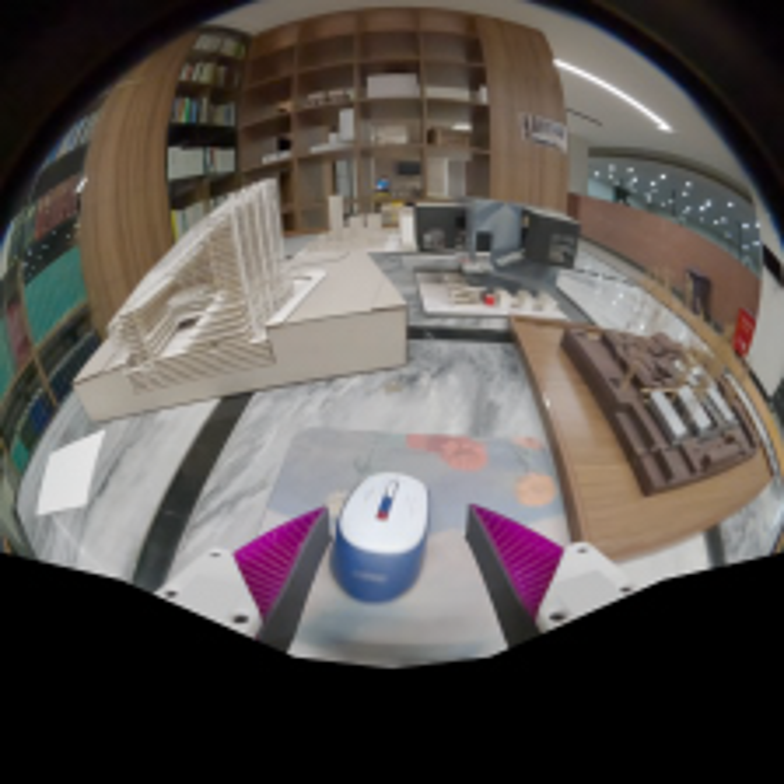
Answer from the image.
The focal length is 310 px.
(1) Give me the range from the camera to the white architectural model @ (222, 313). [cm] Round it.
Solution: 30
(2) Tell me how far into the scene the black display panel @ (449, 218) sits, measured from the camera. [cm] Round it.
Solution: 53
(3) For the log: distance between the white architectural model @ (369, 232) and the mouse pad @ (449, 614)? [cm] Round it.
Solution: 144
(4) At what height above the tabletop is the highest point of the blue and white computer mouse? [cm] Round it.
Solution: 4
